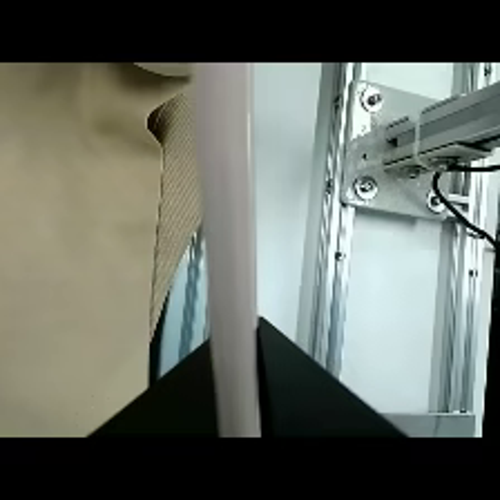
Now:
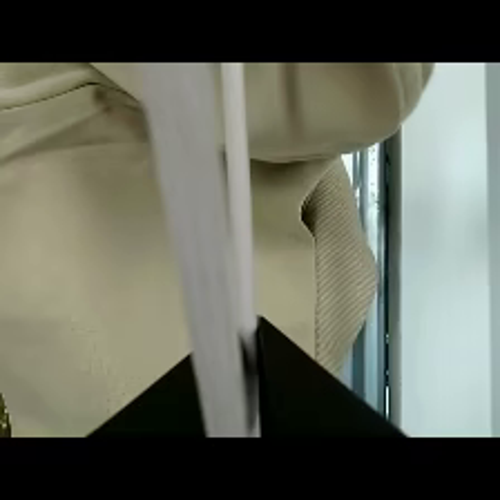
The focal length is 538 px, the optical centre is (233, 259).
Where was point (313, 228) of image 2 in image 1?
[164, 137]
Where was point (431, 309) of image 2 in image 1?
[258, 224]
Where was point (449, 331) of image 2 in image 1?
[271, 244]
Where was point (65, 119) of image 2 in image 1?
out of view
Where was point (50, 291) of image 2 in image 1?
out of view
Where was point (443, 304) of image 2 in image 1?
[268, 221]
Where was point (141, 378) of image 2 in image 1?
out of view
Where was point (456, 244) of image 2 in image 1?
[284, 174]
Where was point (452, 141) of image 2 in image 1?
[290, 89]
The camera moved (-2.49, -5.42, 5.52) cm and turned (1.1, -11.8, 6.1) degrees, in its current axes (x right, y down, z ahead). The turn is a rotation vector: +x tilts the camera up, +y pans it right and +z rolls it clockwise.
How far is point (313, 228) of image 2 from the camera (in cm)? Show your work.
Same point in image 1: (164, 137)
Lens distortion: small
With the camera's turn undone = (164, 137) rotated by (-1.1, 11.8, -6.1) degrees = (263, 151)
Shift in y = 151 − 228 = -77 px
Pixels from centre = 151 − 259 = -108 px
Depth = (focal length × move down − pixels from centre × move ahead) / shift = (538 × (-5.42) − (-108) × 5.52) / (-77) = (-2915.96 − (-596.16)) / (-77) = -2319.8 / (-77) = 30.1 cm
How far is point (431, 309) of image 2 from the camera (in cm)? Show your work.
Same point in image 1: (258, 224)
Lens distortion: small
With the camera's turn undone = (258, 224) rotated by (-1.1, 11.8, -6.1) degrees = (368, 225)
Shift in y = 225 − 309 = -84 px
Pixels from centre = 225 − 259 = -34 px
Depth = (focal length × move down − pixels from centre × move ahead) / shift = (538 × (-5.42) − (-34) × 5.52) / (-84) = (-2915.96 − (-187.68)) / (-84) = -2728.28 / (-84) = 32.5 cm
